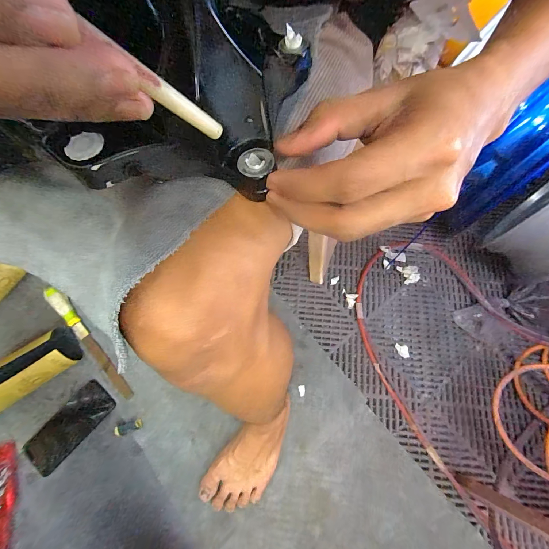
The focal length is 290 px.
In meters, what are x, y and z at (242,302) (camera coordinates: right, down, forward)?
(-0.021, 0.018, 0.186)

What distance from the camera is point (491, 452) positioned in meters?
0.552

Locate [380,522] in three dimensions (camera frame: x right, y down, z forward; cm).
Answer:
(19.0, 44.3, 51.0)

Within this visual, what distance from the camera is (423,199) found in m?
0.140

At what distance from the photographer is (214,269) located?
0.170 m

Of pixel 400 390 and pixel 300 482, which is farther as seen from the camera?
pixel 400 390

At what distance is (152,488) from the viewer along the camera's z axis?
0.515 m

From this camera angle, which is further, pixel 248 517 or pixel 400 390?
pixel 400 390

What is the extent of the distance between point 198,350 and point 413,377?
1.890ft

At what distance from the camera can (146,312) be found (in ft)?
0.522

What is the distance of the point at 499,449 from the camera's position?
1.808 ft

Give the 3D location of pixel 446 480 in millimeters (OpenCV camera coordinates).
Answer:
(320, 383, 532)

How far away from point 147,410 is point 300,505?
335mm

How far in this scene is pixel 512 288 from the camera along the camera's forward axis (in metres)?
0.636

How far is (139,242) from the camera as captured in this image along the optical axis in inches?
6.61

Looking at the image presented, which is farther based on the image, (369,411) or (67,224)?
(369,411)

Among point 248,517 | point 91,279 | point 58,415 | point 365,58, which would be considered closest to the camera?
point 91,279

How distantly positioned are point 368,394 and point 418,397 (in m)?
0.104

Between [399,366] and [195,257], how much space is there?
0.582 metres

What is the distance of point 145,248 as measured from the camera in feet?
0.539

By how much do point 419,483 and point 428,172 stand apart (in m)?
0.621

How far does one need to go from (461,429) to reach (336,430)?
251 mm

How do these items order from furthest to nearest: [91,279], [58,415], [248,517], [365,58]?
[58,415]
[248,517]
[365,58]
[91,279]
